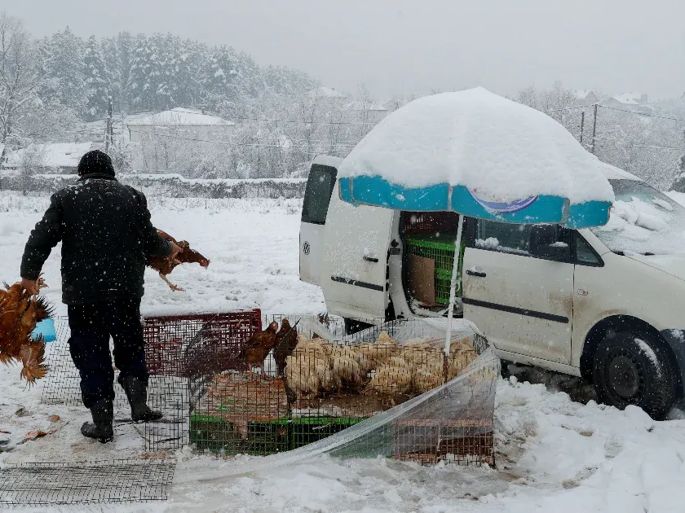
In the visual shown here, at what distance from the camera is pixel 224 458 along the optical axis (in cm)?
432

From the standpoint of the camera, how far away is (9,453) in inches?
176

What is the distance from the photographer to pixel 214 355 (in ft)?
16.8

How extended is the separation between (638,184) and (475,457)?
3.47 metres

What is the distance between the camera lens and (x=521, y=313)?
555cm

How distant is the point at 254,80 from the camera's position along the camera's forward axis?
199ft

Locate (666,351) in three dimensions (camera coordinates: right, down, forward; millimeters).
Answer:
(2345, 688, 4726)

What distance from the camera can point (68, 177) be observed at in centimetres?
3498

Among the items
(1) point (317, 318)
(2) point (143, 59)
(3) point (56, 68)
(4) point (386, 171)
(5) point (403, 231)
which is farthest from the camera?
(2) point (143, 59)

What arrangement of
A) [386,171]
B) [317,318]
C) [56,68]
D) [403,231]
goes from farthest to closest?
[56,68], [403,231], [317,318], [386,171]

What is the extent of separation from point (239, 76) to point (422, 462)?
58.3m

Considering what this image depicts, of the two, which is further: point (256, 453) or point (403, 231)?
point (403, 231)

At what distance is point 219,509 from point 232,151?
169 feet

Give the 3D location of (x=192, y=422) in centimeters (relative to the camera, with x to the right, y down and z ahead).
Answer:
(-98, 109, 443)

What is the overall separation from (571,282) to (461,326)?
38.1 inches

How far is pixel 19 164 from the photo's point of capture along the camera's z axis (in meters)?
34.1

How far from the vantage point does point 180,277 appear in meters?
11.6

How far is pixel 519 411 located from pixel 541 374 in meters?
1.19

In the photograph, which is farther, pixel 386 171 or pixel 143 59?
pixel 143 59

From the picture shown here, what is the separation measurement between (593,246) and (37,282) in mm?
4098

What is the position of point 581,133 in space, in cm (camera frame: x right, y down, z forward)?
(1336, -692, 3682)

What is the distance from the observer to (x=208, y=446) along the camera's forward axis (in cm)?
441

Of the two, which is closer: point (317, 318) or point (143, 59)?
point (317, 318)
